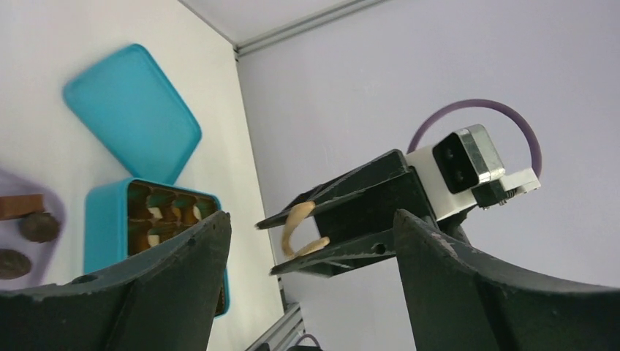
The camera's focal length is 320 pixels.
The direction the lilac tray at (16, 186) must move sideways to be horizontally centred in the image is right.
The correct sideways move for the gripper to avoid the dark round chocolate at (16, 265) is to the right.
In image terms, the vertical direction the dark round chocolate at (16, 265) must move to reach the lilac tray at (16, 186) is up.
